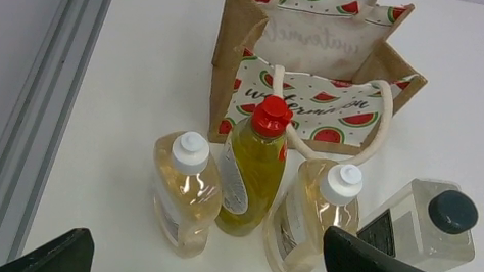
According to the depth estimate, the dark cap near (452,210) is 320 mm from the camera.
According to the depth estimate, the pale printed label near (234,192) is 404 mm from the camera.
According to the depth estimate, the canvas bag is 522 mm from the camera.
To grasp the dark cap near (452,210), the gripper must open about 35 mm.
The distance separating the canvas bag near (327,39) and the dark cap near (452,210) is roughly 295 mm.
